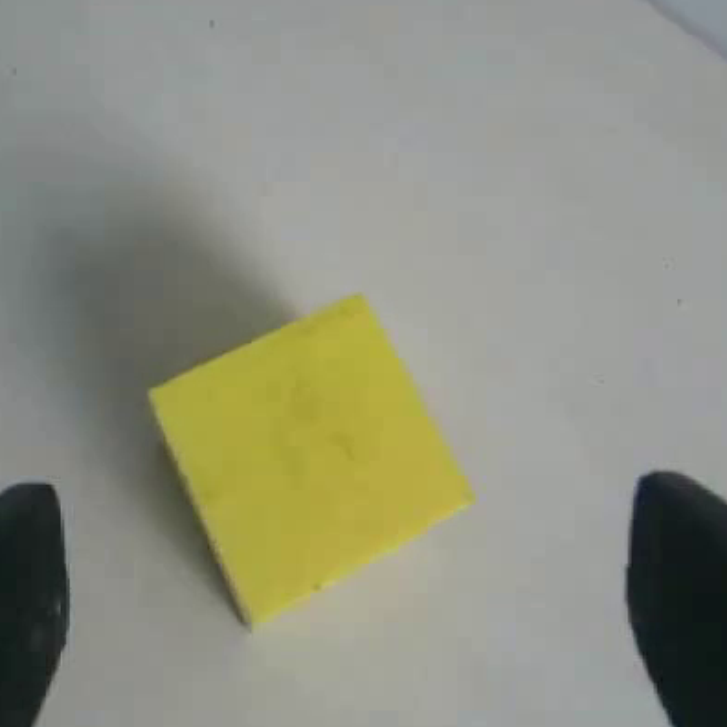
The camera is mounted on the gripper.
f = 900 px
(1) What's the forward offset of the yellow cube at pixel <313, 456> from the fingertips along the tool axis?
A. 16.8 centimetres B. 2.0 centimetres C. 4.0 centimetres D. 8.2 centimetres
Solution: D
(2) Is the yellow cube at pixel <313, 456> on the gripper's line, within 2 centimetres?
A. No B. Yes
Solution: A
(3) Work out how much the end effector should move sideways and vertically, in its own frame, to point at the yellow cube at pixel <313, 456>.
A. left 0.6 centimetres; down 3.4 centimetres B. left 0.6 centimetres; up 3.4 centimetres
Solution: A
